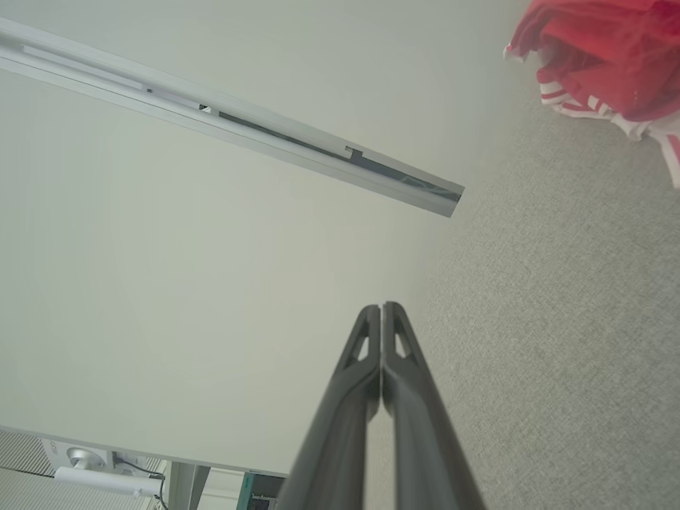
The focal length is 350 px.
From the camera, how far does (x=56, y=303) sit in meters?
0.82

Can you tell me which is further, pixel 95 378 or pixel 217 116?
pixel 95 378

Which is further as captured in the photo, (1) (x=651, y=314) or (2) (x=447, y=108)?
(2) (x=447, y=108)

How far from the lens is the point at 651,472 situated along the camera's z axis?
11.2 centimetres

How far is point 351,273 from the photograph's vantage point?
0.77 meters

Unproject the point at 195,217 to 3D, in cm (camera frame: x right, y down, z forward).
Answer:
(-28.7, -7.4, 74.6)

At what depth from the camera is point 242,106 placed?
0.67m

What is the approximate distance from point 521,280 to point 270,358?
28.69 inches

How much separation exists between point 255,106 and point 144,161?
0.773 feet

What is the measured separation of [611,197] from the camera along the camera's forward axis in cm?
17.8

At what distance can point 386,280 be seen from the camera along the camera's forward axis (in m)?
0.77

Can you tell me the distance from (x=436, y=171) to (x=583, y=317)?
0.56 metres

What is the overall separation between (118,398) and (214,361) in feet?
0.92

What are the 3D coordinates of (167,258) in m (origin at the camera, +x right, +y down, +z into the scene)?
(-0.359, 0.010, 0.780)

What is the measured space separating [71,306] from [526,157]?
37.16 inches

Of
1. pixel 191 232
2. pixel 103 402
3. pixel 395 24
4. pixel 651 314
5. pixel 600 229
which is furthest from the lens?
pixel 103 402

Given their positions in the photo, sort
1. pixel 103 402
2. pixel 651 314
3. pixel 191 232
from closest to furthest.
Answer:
pixel 651 314
pixel 191 232
pixel 103 402

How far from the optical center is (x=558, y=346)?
17.7 centimetres

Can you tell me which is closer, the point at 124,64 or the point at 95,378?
the point at 124,64

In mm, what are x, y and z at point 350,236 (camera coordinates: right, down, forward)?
(24, -37, 740)

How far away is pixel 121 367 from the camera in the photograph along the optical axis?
0.88 meters

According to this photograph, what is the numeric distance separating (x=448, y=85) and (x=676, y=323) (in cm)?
60.5

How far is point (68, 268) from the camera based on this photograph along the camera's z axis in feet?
2.61
